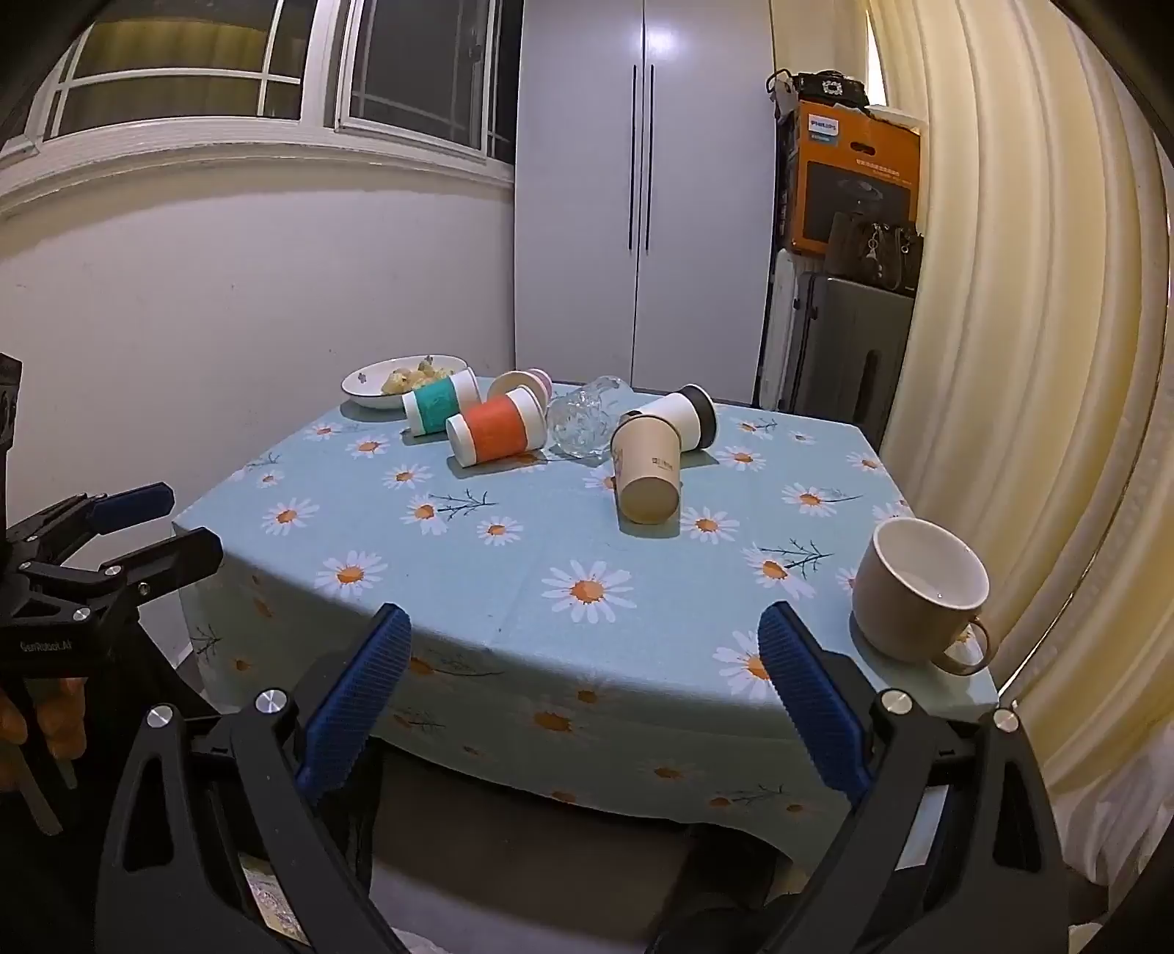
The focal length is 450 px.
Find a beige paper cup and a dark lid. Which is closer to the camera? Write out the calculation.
Beige paper cup: pixel (648, 474), depth: about 36.1 cm
Dark lid: pixel (705, 416), depth: about 47.0 cm
Compare the depths: 36.1 < 47.0
Answer: beige paper cup
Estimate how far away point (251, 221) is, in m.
0.562
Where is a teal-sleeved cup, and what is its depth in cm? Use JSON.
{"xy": [442, 402], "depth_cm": 51.1}
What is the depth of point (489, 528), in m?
0.379
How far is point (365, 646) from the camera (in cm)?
8.9
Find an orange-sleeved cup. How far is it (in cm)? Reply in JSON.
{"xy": [496, 435], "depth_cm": 45.3}
